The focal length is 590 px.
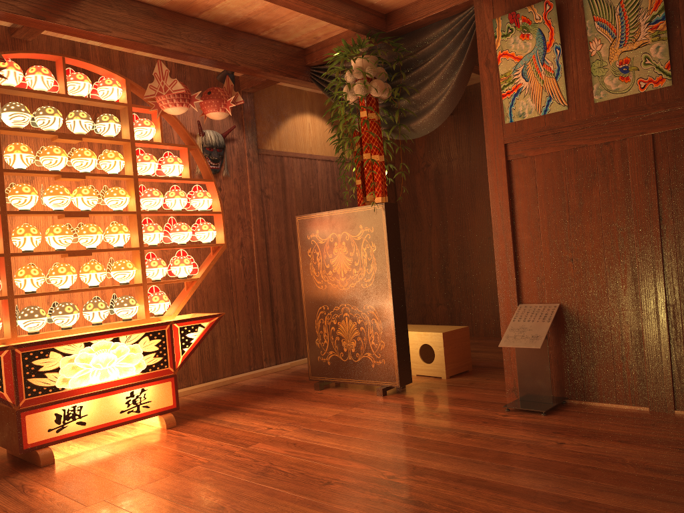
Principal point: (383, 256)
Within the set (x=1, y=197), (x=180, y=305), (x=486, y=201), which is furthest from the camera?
(x=486, y=201)

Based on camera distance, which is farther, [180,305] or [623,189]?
[180,305]

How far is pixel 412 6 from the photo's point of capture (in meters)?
3.84

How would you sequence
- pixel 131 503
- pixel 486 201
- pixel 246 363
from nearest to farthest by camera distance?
1. pixel 131 503
2. pixel 246 363
3. pixel 486 201

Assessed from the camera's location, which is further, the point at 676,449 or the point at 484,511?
the point at 676,449

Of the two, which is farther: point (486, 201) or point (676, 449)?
point (486, 201)

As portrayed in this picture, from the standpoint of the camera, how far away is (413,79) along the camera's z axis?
395cm

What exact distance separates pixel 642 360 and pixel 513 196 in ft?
3.74

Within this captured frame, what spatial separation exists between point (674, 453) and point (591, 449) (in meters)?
0.33

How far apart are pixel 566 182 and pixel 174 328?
247 centimetres

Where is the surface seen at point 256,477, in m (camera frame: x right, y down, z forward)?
(-0.55, 0.96, 2.55)

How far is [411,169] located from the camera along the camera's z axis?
643cm

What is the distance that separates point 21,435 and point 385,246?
224 centimetres

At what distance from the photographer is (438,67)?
3856 mm

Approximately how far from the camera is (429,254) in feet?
20.8

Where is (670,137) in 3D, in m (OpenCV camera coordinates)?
(1.42, -0.58, 2.91)

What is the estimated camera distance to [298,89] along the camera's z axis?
5.54m

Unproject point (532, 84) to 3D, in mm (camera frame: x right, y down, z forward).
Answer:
(836, -968, 3321)

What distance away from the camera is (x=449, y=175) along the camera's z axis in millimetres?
6119

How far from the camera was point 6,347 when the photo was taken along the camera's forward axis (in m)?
2.92

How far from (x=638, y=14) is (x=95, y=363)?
3.37 m

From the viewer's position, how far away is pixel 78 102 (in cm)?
345

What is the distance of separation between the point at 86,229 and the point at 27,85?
0.85 meters
